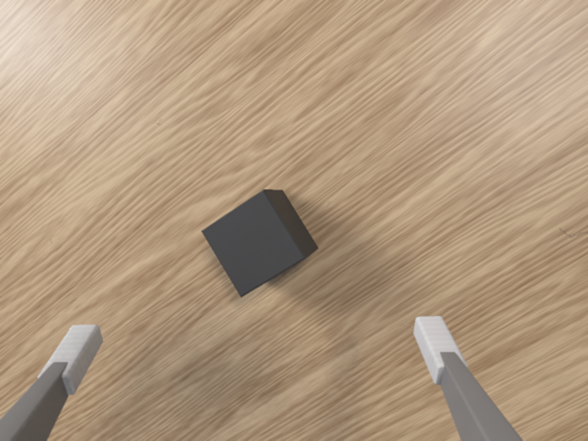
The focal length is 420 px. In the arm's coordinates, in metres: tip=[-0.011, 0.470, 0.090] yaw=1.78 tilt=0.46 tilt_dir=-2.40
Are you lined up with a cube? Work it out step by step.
Cube: at (259, 240)
Spot straight below the gripper: (315, 270)
Offset right in the picture ≈ -0.022 m
Offset up in the picture ≈ 0.023 m
Picture right, in the arm's axes = (cos(yaw), sin(yaw)) = (cos(1.78), sin(1.78)) = (-0.208, 0.978)
Picture up, in the arm's axes = (-sin(yaw), cos(yaw)) = (-0.978, -0.208)
Move = offset right × picture right + offset up × picture up = -0.022 × (-0.208, 0.978) + 0.023 × (-0.978, -0.208) = (-0.018, -0.026) m
New position = tip + move = (-0.011, 0.470) + (-0.018, -0.026) = (-0.029, 0.444) m
Length of the move = √((-0.018)² + (-0.026)²) = 0.032 m
Lined up (within 0.02 m)? 0.032 ≥ 0.02, so no
